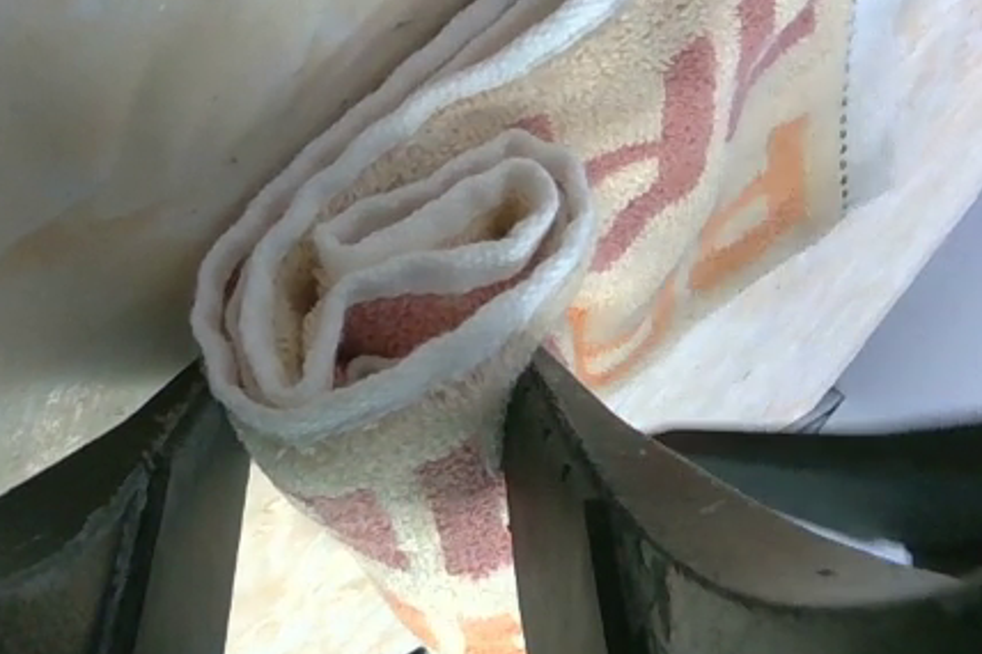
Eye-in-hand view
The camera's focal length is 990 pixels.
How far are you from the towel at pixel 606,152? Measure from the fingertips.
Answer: 48 mm
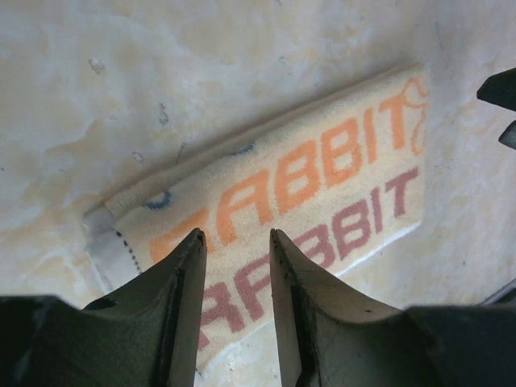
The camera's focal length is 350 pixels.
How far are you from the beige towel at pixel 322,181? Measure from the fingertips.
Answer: 96 mm
